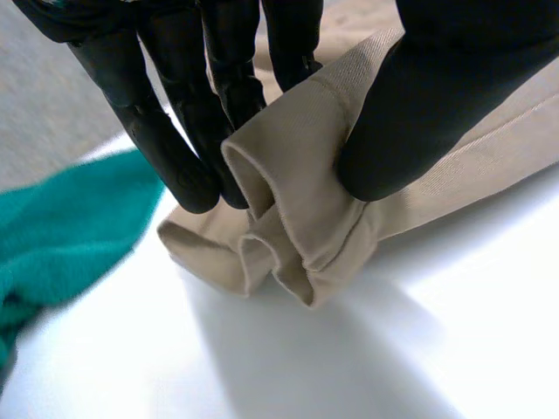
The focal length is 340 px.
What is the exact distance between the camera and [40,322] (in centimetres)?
24.0

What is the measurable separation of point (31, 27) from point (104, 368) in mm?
528

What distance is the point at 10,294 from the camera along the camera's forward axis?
22.1 centimetres

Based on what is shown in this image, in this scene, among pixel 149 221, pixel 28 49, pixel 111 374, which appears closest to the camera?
pixel 111 374

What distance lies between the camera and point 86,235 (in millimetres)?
306

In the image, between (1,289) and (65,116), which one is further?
(65,116)

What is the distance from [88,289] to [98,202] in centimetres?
11.6

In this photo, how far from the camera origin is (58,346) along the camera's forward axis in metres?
0.22

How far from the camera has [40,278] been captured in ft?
0.76

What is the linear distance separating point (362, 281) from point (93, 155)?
21.28 inches

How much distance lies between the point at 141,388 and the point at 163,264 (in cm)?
8.7

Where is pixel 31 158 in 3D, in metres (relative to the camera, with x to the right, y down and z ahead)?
(-0.406, -0.088, 0.553)

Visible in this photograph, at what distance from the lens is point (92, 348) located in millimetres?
213

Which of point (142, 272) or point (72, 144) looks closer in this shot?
point (142, 272)

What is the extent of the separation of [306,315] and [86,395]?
0.13 metres

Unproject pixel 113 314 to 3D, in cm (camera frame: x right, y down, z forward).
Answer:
(-11.1, 6.9, 22.8)

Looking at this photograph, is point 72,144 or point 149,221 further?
point 72,144

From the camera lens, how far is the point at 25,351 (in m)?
0.23

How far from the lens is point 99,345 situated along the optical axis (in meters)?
0.21

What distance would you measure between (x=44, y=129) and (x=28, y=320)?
0.42m

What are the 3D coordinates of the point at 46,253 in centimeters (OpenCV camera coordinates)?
(-16.8, 3.0, 24.4)

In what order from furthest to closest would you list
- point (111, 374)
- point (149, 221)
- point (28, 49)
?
point (28, 49) > point (149, 221) > point (111, 374)

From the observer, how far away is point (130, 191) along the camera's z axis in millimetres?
333
